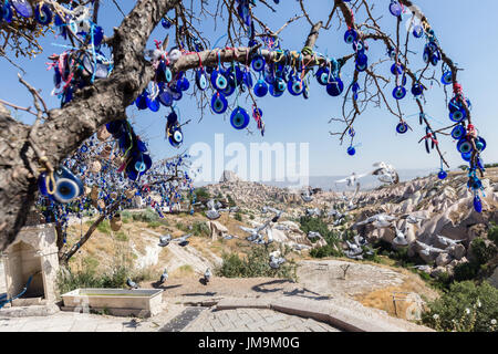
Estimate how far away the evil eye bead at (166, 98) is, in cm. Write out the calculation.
Opposite edges: (166, 89), (166, 106)
Actual size ≈ 11.6 cm
Size in the image = 106 − 89 = 17 px
Focal length ≈ 290 px
Depth = focal length × actual size / size in the image = 290 × 11.6 / 17 = 197.9 cm
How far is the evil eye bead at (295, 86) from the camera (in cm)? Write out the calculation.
Opposite edges: (295, 77), (295, 96)
Actual size ≈ 14.1 cm
Size in the image = 96 − 77 = 19 px
Depth = focal length × actual size / size in the image = 290 × 14.1 / 19 = 215.2 cm
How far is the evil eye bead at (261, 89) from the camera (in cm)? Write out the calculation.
Opposite edges: (260, 79), (260, 97)
Actual size ≈ 14.1 cm
Size in the image = 97 − 79 = 18 px
Depth = focal length × actual size / size in the image = 290 × 14.1 / 18 = 227.2 cm
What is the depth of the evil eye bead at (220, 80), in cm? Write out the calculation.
Opposite edges: (219, 71), (219, 91)
Actual size ≈ 14.3 cm
Size in the image = 91 − 71 = 20 px
Depth = focal length × actual size / size in the image = 290 × 14.3 / 20 = 207.3 cm
